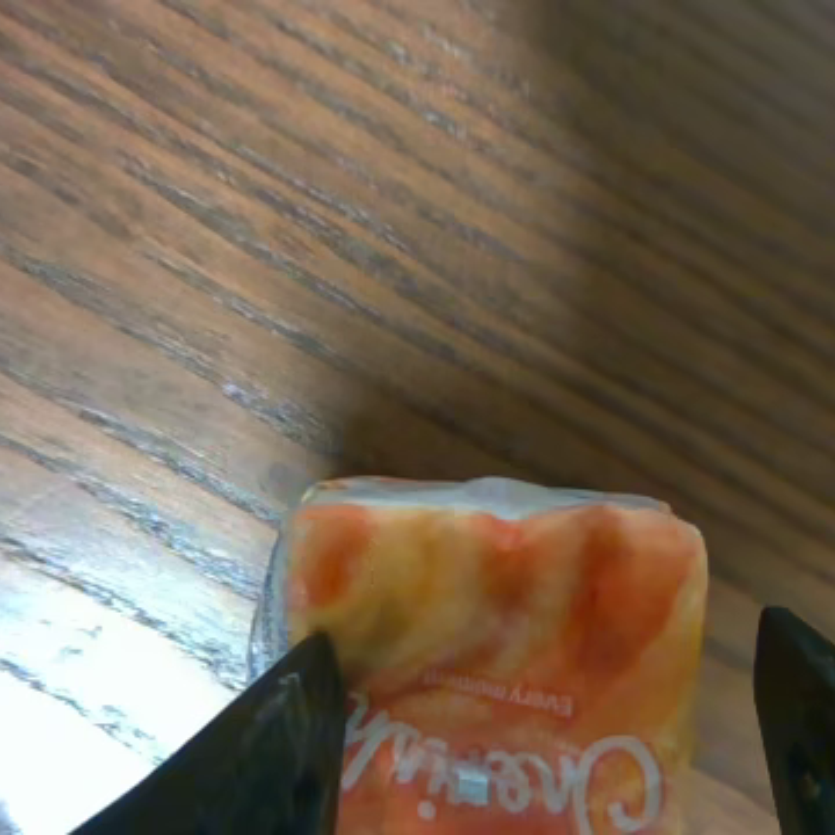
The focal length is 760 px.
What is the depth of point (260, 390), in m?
0.108
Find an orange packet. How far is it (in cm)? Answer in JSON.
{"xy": [499, 592], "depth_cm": 9.0}
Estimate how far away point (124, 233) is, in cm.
10.4
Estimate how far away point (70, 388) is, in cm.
10.3
